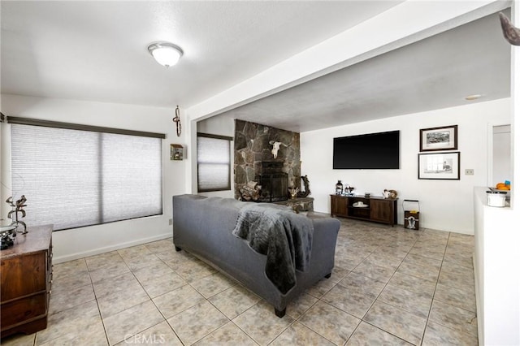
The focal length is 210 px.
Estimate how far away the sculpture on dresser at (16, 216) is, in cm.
205.6
